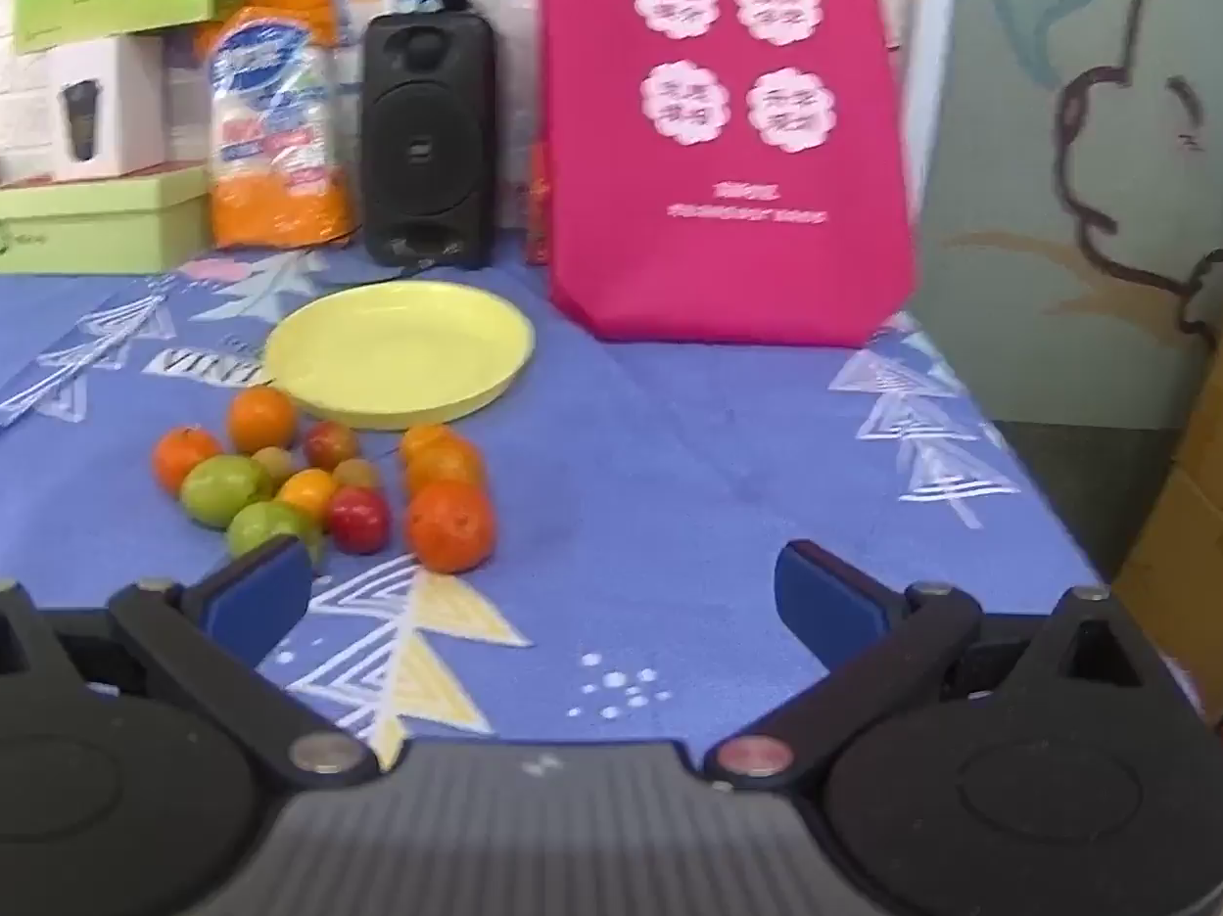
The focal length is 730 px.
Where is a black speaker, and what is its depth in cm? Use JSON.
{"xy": [431, 67], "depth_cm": 59.0}
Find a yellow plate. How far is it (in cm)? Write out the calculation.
Position in the image: (393, 353)
Edges: (263, 365), (532, 347)
Apparent span = sqrt((532 - 263)**2 + (365 - 347)**2) = 270 px
Physical span ~ 18.5 cm
Depth = focal length * physical span / apparent span = 730 * 18.5 / 270 = 50.0 cm
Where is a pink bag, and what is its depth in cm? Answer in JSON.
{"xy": [725, 146], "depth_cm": 54.9}
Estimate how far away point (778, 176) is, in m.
0.549
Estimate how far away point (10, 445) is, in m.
0.380
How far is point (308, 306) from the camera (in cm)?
53.9
